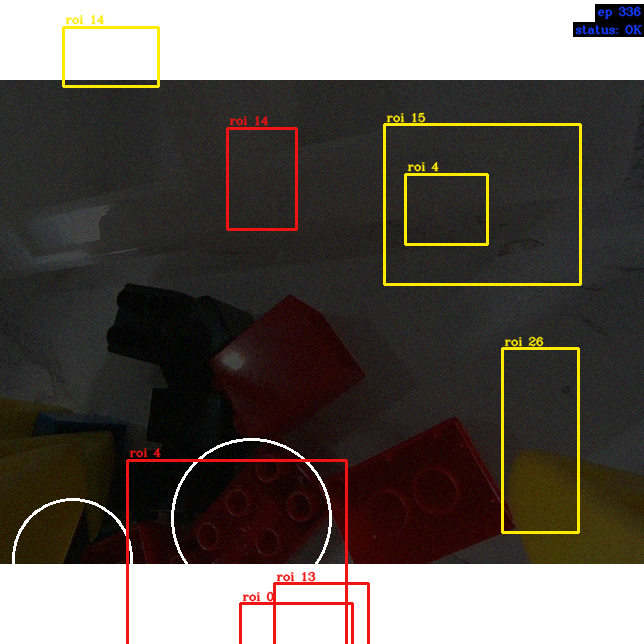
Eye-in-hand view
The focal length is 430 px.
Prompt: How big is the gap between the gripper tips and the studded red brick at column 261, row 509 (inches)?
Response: about 2.4 inches

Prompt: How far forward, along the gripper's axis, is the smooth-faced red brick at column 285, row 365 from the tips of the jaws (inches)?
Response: about 2.0 inches

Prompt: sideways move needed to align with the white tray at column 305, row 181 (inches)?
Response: right by 0.1 inches

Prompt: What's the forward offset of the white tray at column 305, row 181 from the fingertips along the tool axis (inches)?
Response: about 3.1 inches

